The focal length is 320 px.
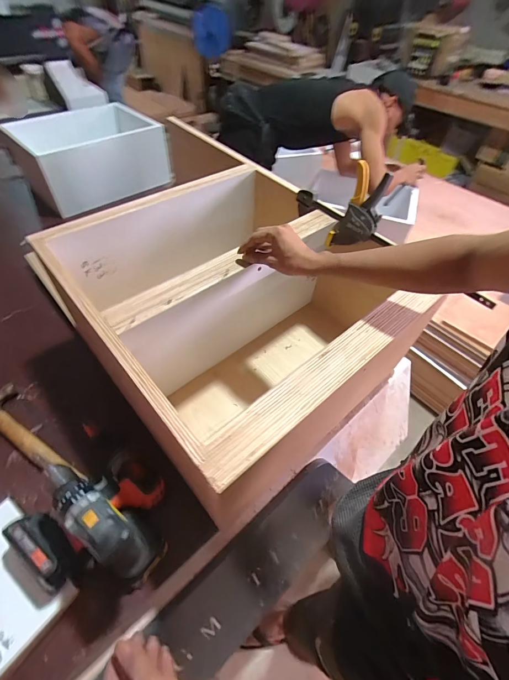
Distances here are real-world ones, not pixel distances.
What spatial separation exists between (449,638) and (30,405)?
2.664 ft

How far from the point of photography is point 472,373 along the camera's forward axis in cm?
124.9

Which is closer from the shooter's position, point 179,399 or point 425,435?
point 425,435

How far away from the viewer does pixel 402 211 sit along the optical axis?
1.52 meters

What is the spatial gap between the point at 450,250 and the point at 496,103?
2.42 meters

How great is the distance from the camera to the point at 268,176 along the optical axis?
82.6 centimetres

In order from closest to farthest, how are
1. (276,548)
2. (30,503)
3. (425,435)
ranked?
(425,435)
(30,503)
(276,548)

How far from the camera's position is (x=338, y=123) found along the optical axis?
1.16m

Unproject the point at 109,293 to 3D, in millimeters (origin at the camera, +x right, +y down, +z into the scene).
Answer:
(-346, -111, 773)

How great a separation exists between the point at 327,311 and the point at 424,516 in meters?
0.68

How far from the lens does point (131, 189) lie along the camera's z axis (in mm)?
1567

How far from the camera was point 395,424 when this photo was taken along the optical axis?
1021mm

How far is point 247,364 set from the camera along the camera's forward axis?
2.650 ft

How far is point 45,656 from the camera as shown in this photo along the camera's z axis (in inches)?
18.98

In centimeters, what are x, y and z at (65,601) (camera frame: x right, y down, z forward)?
(-29.1, 40.4, 50.0)

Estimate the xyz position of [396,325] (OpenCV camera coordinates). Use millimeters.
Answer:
(237, -24, 541)

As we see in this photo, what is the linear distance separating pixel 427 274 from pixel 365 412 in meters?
0.48

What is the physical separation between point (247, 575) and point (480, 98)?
9.303 feet

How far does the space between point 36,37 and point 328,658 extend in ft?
8.66

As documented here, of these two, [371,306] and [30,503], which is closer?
[30,503]

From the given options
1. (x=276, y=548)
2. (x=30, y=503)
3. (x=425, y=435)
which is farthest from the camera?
(x=276, y=548)

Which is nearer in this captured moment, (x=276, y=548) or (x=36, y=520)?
(x=36, y=520)

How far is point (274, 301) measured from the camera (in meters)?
0.81
